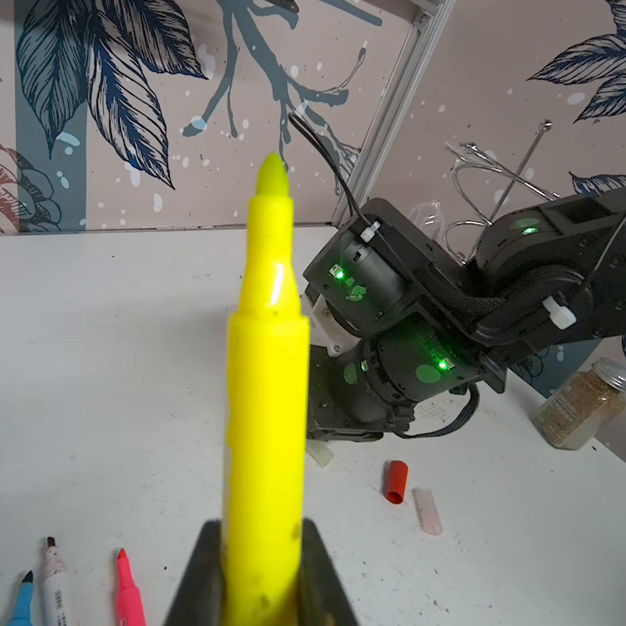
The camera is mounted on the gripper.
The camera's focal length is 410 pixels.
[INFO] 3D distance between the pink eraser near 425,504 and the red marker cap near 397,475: 38 mm
